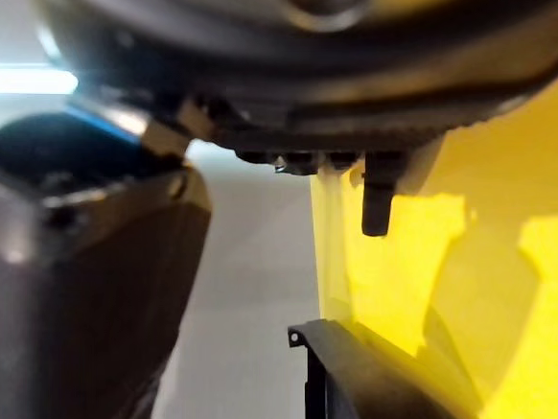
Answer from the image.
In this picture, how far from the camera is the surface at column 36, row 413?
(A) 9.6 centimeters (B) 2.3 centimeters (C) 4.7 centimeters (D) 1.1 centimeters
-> C
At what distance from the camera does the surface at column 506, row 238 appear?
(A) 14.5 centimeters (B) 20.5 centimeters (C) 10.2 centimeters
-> C
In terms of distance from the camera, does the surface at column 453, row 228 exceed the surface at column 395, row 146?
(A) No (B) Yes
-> B
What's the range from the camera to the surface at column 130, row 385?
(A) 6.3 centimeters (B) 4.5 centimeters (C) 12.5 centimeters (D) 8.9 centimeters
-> A
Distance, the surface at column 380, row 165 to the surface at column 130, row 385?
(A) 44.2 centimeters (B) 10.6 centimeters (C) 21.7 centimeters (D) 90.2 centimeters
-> B
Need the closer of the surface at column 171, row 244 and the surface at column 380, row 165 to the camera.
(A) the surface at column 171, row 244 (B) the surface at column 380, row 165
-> A
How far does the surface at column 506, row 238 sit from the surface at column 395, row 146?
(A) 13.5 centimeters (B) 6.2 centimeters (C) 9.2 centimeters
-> B
